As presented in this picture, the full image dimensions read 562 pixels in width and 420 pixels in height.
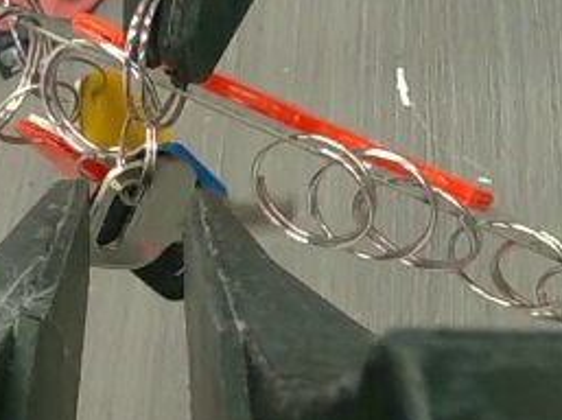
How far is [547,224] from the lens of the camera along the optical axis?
0.564 m

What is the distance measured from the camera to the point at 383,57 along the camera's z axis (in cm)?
64.1

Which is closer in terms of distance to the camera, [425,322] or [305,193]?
[425,322]

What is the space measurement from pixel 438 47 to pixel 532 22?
2.53 inches

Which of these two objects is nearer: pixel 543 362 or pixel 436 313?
pixel 543 362

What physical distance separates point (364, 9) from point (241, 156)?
0.483ft

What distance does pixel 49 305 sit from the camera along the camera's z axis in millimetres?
92

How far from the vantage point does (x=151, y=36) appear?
0.135 metres

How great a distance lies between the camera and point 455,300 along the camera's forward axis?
56.3 cm

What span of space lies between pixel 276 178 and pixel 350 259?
83 millimetres

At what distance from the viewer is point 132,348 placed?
24.33 inches

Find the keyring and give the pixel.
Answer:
(9,64)

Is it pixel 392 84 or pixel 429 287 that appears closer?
pixel 429 287

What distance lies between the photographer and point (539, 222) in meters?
0.566

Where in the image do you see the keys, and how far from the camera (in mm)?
(130, 138), 148 mm

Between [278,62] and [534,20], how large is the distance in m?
0.185

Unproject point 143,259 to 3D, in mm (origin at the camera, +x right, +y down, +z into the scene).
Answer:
(-26, 9, 162)

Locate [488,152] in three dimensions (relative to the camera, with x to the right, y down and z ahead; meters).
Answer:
(0.135, -0.040, 0.592)

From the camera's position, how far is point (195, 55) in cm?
13.6

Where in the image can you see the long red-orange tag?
(364, 149)
